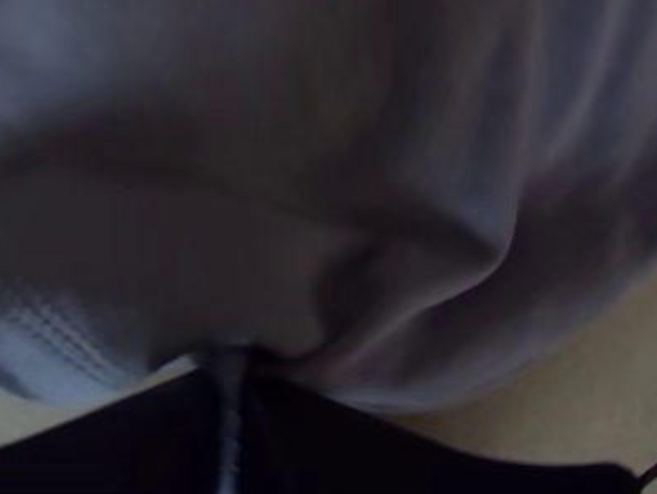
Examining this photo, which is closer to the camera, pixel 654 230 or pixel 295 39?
pixel 295 39

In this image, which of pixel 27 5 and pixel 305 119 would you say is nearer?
pixel 27 5

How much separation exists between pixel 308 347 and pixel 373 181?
0.115 ft

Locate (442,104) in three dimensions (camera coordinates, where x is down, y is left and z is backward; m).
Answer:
(-0.026, -0.021, -0.103)

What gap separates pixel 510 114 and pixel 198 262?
6.5cm

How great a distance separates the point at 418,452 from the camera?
0.059m

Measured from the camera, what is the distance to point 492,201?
4.51 inches

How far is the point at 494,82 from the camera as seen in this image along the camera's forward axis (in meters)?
0.102

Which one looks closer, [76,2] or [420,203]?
[76,2]

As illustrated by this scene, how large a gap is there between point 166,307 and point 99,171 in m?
0.028

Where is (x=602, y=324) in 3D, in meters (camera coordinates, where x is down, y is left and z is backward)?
(0.023, -0.082, -0.157)

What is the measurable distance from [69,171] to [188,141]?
2.2 cm

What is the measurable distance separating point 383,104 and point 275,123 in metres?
0.020

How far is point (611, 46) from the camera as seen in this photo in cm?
10.5

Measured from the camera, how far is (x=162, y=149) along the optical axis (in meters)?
0.095

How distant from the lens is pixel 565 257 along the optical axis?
0.129 metres

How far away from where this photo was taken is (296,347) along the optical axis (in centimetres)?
11.3

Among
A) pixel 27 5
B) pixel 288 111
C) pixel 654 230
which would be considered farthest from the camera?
pixel 654 230

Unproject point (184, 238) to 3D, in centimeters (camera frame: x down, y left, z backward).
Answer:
(-0.1, 2.6, -10.1)

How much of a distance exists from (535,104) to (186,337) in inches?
3.23

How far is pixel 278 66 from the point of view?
0.093 metres

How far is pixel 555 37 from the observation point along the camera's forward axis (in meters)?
0.102

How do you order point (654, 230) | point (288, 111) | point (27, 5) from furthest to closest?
1. point (654, 230)
2. point (288, 111)
3. point (27, 5)
